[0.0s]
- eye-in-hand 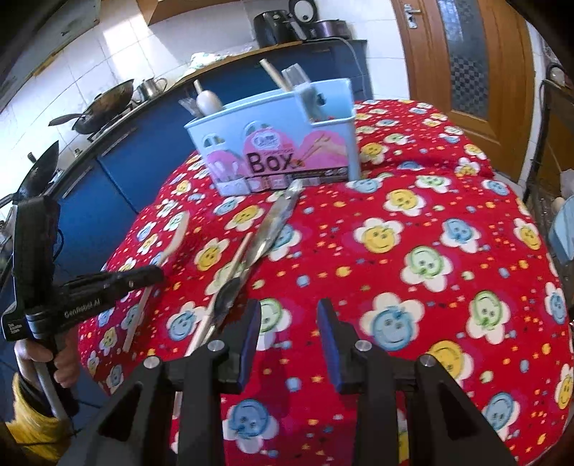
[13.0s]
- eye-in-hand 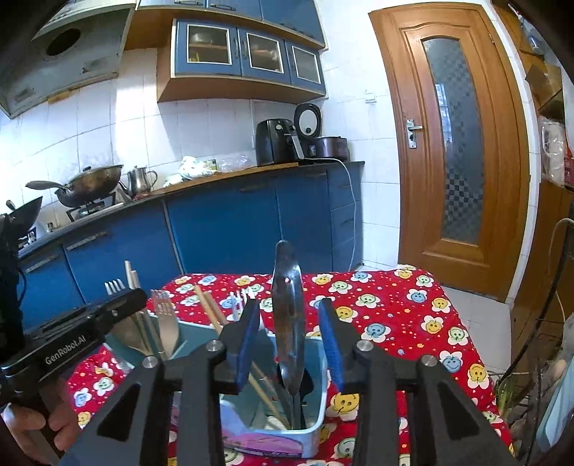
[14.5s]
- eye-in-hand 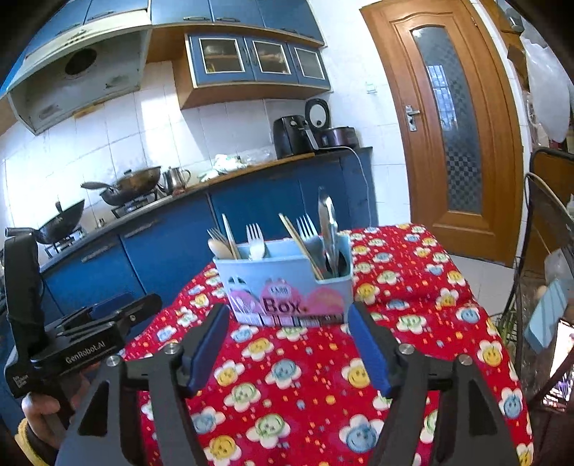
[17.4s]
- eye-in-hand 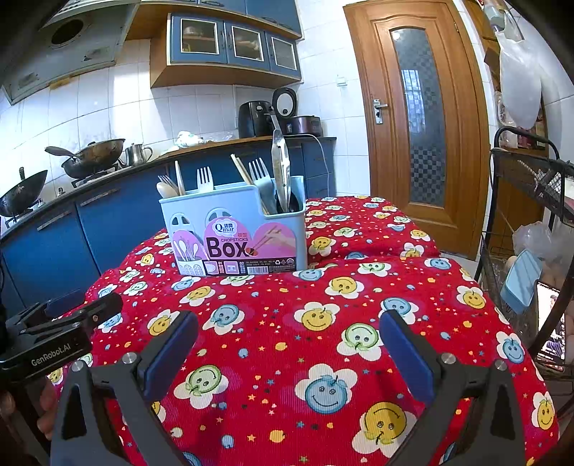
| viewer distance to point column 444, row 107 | 88cm. |
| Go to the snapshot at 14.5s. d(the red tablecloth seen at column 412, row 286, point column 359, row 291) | 9cm. |
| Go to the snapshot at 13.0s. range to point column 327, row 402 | 18cm. |
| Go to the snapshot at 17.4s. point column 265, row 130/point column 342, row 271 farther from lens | Point column 265, row 130. |
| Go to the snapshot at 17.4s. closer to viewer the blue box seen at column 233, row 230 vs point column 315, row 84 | The blue box seen at column 233, row 230. |
